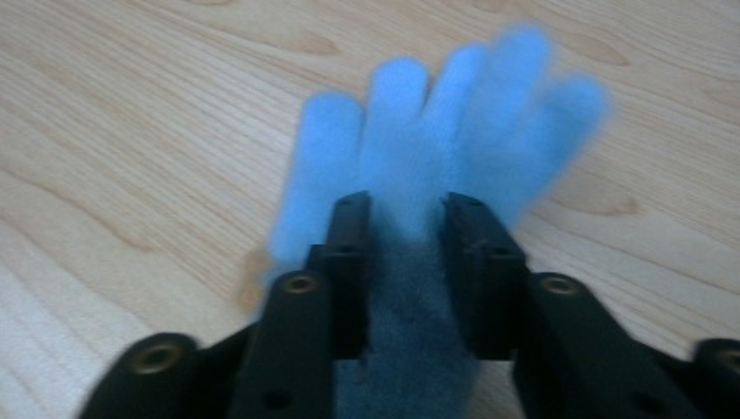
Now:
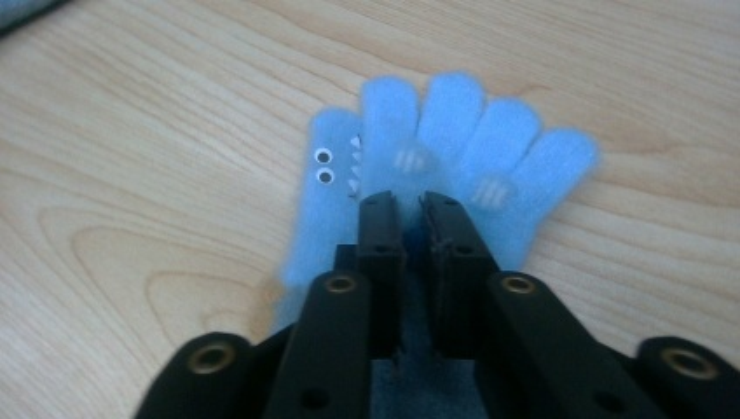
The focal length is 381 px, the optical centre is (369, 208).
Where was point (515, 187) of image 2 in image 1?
moved
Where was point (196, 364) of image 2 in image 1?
on the gripper
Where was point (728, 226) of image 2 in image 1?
out of view
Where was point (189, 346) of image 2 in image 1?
on the gripper
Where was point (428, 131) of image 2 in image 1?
moved
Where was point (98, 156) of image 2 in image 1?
out of view
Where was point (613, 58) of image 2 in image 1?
out of view
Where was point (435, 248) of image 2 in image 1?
on the gripper
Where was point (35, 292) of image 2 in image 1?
out of view
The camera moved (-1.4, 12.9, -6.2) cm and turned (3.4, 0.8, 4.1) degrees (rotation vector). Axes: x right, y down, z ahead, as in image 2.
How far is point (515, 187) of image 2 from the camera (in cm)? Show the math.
In image 1: it moved, so can't triangulate
Depth: about 10.1 cm
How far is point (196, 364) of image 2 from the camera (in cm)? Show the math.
In image 1: it moves with the camera, so can't triangulate
Depth: about 5.6 cm
